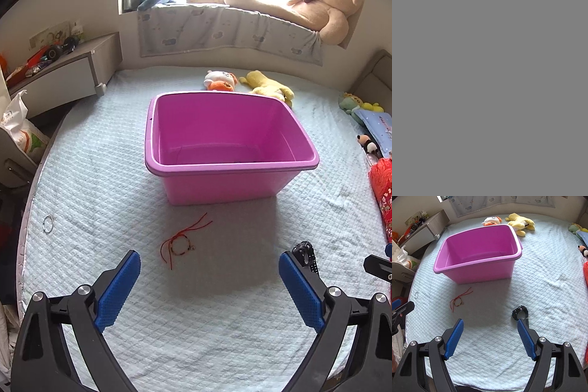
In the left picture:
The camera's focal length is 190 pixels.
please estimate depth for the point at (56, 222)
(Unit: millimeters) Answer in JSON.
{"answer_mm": 420}
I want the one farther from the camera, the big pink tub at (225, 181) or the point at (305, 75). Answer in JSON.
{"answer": "point at (305, 75)"}
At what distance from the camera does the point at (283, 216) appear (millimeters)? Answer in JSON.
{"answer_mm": 467}
